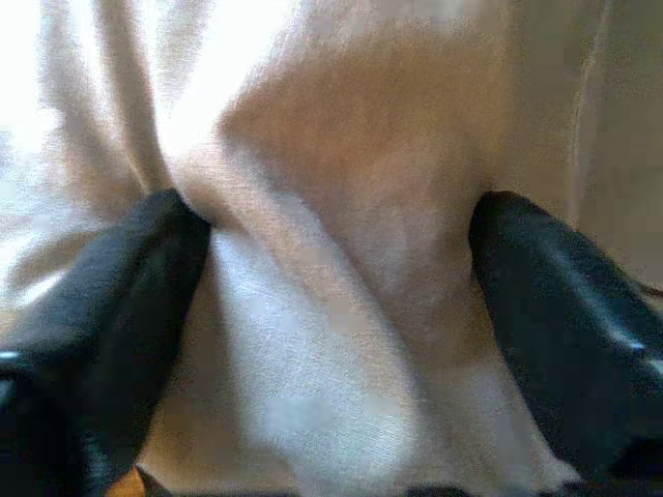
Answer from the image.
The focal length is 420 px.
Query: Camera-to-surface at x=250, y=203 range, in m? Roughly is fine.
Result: 0.07 m
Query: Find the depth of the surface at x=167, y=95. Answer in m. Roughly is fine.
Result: 0.08 m
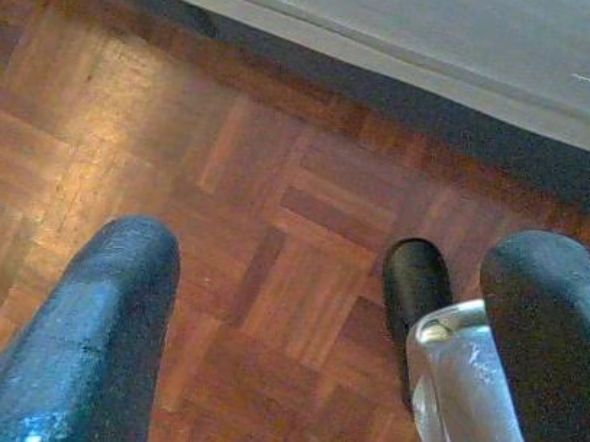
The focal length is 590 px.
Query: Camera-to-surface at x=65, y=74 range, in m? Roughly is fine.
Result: 0.70 m
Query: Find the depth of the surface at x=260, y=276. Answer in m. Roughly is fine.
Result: 0.68 m
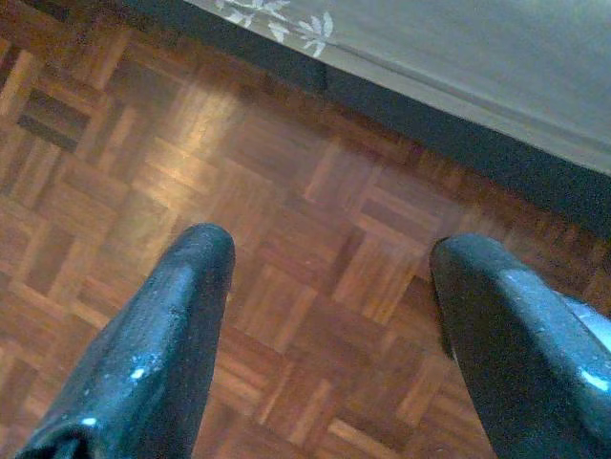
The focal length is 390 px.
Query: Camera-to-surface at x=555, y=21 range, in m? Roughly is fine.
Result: 0.25 m
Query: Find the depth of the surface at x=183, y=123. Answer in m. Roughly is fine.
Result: 0.67 m
